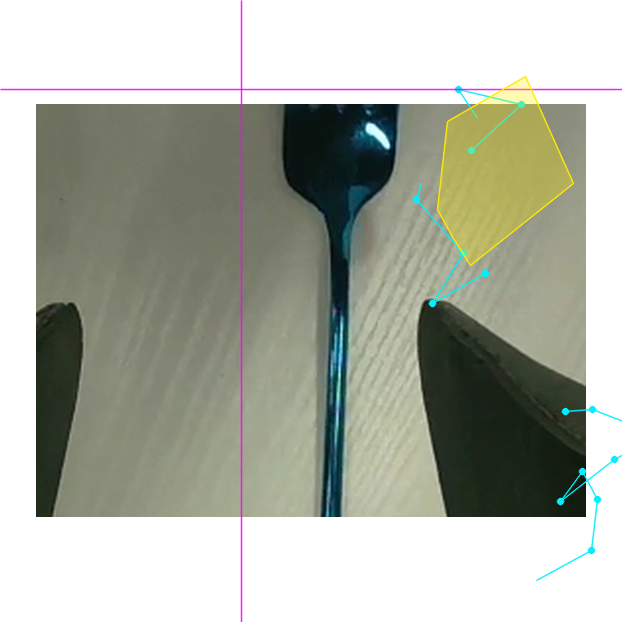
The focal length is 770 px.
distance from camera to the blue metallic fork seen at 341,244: 167 millimetres
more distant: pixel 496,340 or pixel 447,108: pixel 447,108
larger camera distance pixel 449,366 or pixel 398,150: pixel 398,150
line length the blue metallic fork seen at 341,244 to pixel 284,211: 14 millimetres
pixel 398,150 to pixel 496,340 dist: 54 millimetres
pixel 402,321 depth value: 178 millimetres
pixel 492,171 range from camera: 166 millimetres
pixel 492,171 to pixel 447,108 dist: 17 millimetres
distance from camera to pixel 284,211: 163 millimetres
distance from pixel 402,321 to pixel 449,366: 48 millimetres
